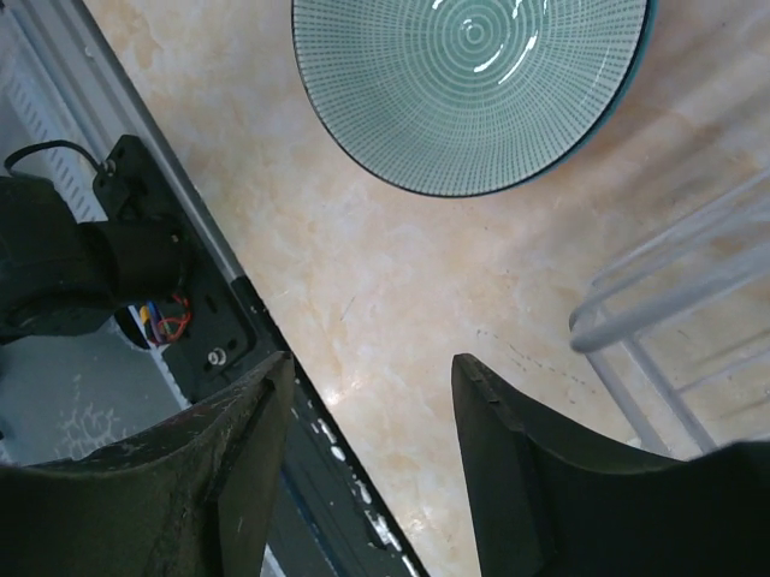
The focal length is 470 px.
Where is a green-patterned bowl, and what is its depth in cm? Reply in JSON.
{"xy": [452, 96], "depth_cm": 19.4}
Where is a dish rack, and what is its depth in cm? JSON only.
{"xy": [669, 325], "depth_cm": 22.1}
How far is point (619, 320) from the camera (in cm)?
23.1
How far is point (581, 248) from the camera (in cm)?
23.4
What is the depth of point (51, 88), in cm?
41.4
